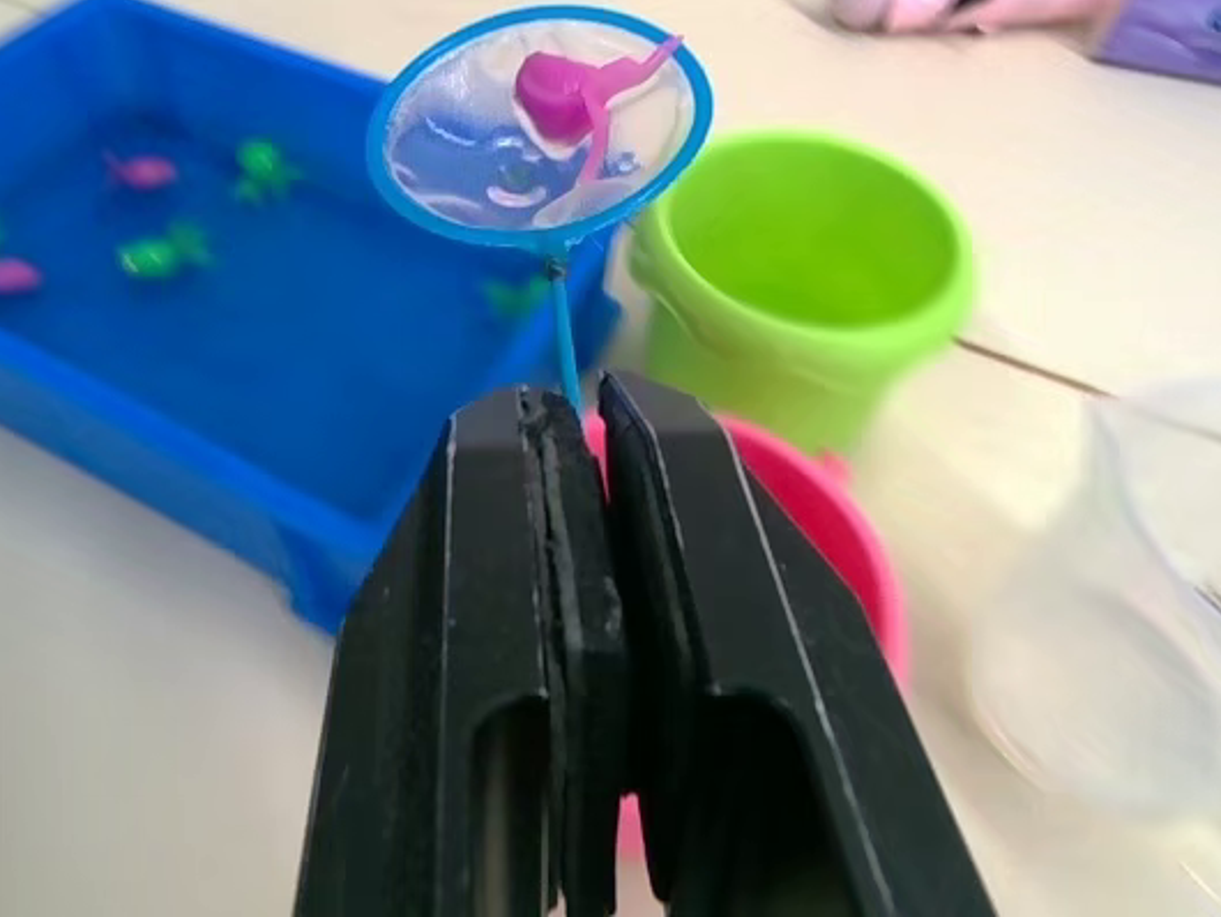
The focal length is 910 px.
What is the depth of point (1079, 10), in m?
0.545
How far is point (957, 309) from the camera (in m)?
0.272
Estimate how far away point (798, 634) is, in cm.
6.0
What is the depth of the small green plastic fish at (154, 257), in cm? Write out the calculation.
Actual size ~ 3.5 cm
Opposite edges: (122, 270), (203, 239)
Apparent size = sqrt((203 - 122)**2 + (270 - 239)**2) = 87 px
Distance from the camera = focal length * actual size / apparent size = 910 * 3.5 / 87 = 36.6 cm
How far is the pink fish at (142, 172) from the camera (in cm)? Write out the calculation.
Actual size ~ 3.0 cm
Opposite edges: (108, 170), (175, 174)
Apparent size = sqrt((175 - 108)**2 + (174 - 170)**2) = 67 px
Distance from the camera = focal length * actual size / apparent size = 910 * 3.0 / 67 = 40.7 cm
